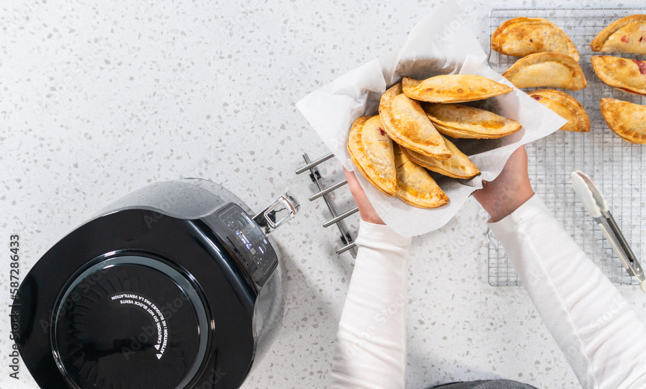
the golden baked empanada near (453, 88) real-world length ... 13 centimeters
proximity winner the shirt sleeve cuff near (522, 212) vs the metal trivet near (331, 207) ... the shirt sleeve cuff
